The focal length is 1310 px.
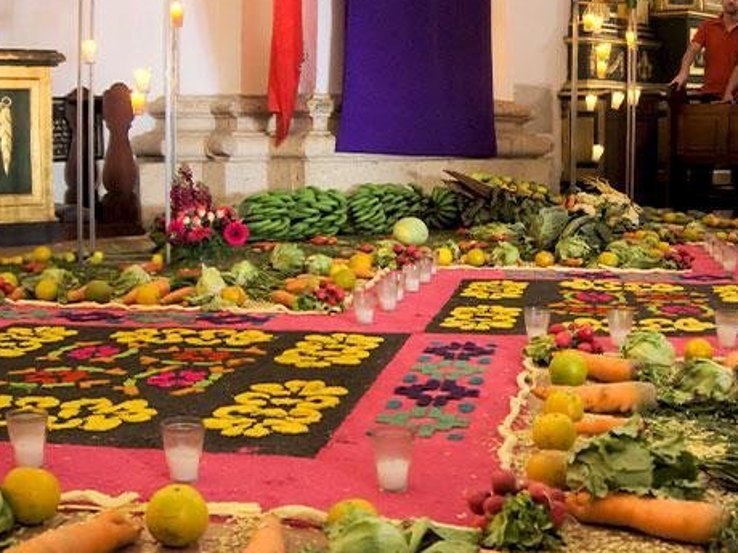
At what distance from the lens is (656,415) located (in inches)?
136

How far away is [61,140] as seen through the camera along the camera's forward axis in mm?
8065

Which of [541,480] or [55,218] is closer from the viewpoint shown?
[541,480]

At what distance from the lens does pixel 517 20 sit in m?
11.0

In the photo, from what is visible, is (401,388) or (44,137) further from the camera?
(44,137)

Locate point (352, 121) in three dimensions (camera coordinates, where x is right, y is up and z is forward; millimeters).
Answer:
(-114, 1083, 9157)

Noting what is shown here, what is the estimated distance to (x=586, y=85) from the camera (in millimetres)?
11163

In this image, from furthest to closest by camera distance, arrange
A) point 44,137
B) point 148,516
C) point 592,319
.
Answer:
point 44,137
point 592,319
point 148,516

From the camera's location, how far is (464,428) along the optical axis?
11.1 ft

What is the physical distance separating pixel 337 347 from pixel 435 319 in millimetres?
655

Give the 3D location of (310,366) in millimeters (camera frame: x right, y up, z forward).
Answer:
(-181, -282, 4184)

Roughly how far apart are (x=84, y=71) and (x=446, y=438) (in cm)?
575

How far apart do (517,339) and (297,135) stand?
4.83 meters

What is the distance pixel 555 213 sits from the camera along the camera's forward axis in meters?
7.37

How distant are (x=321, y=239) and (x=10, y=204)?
1.81m

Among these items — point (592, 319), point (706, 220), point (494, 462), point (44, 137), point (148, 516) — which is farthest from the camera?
point (706, 220)

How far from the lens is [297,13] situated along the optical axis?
343 inches

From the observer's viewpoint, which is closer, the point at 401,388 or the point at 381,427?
the point at 381,427

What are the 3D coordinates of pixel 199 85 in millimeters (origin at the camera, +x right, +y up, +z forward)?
(-1153, 1314, 9149)

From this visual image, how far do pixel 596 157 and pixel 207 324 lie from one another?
5555mm

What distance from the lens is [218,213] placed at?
6626 mm

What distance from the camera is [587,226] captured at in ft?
23.7

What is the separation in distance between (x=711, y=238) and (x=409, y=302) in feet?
8.87
